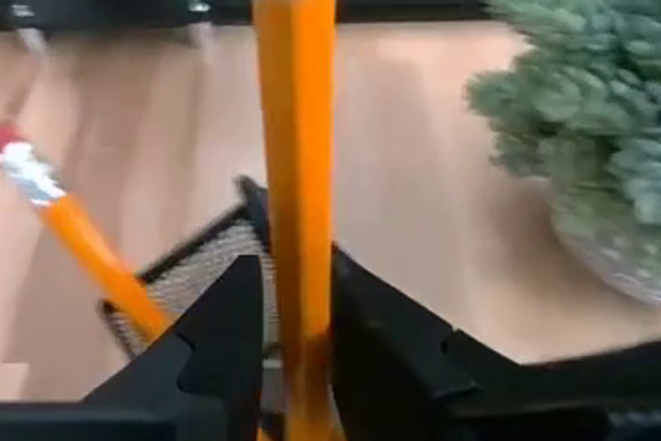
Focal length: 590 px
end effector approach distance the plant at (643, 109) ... 6 centimeters
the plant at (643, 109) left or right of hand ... right
